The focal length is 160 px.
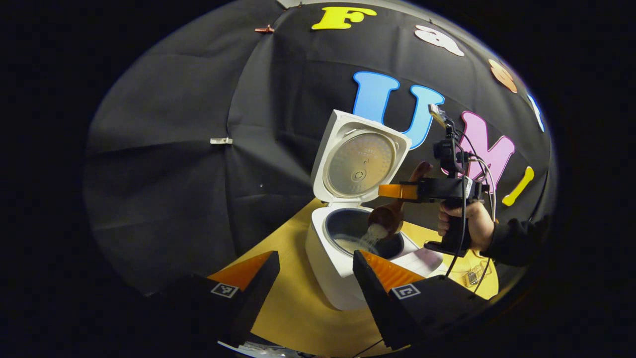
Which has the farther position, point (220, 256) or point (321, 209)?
point (220, 256)

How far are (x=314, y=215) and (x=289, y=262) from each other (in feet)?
0.536

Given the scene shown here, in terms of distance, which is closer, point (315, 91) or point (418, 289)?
point (418, 289)

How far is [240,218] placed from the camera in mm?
729

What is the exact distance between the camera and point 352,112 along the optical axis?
522 mm

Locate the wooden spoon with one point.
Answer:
[390,216]

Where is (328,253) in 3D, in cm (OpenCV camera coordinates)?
(1.9, 14.3, 26.3)

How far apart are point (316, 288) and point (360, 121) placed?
42.7cm

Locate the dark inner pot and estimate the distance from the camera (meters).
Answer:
(355, 238), 0.450 meters

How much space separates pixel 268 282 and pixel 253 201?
0.712 meters

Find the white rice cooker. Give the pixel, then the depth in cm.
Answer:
[332,271], 24.3 cm

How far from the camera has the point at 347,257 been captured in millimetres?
259

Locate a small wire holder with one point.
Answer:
(472, 273)

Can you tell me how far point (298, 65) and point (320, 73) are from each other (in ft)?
0.372

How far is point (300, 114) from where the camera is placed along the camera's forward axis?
60.0 centimetres

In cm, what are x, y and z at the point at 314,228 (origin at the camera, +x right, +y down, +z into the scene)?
(-0.8, 11.0, 33.3)

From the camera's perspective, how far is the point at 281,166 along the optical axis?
741 millimetres

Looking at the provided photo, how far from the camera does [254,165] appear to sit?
2.262 feet

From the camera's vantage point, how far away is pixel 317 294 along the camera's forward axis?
0.915ft

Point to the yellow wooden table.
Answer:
(293, 308)

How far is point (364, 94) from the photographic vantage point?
18.47 inches

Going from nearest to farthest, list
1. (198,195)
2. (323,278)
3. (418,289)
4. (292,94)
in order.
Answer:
(418,289) → (323,278) → (198,195) → (292,94)
